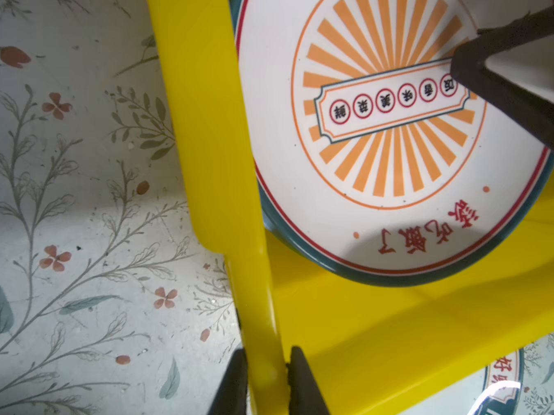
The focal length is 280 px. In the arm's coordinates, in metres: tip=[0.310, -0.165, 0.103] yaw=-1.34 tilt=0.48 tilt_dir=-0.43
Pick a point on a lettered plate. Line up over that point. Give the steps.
Lettered plate: pixel (401, 174)
Where the gripper would land: (263, 365)
Error right in the image ≈ 0.099 m
Error up in the image ≈ 0.061 m
Image right, in the arm's axes = (cos(yaw), sin(yaw)) = (cos(-1.34), sin(-1.34)) = (0.229, -0.973)
Image up, in the arm's axes = (-sin(yaw), cos(yaw)) = (0.973, 0.229)
Move = error right × image right + error up × image up = 0.099 × (0.229, -0.973) + 0.061 × (0.973, 0.229) = (0.082, -0.082) m
Goal = tip + move = (0.310, -0.165) + (0.082, -0.082) = (0.392, -0.247) m
Distance to move = √(0.082² + (-0.082)²) = 0.116 m
Lined up to begin with (within 0.02 m)? 0.116 ≥ 0.02, so no
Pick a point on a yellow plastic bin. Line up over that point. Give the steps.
Yellow plastic bin: pixel (390, 343)
Where the gripper would land: (263, 365)
Error right in the image ≈ 0.063 m
Error up in the image ≈ -0.011 m (measured in the arm's xy plane; from this camera angle, the point appears above the landing spot)
Image right, in the arm's axes = (cos(yaw), sin(yaw)) = (cos(-1.34), sin(-1.34)) = (0.229, -0.973)
Image up, in the arm's axes = (-sin(yaw), cos(yaw)) = (0.973, 0.229)
Move = error right × image right + error up × image up = 0.063 × (0.229, -0.973) + (-0.011) × (0.973, 0.229) = (0.004, -0.064) m
Goal = tip + move = (0.310, -0.165) + (0.004, -0.064) = (0.314, -0.229) m
Distance to move = √(0.004² + (-0.064)²) = 0.064 m
Lined up to begin with (within 0.02 m)? 0.064 ≥ 0.02, so no
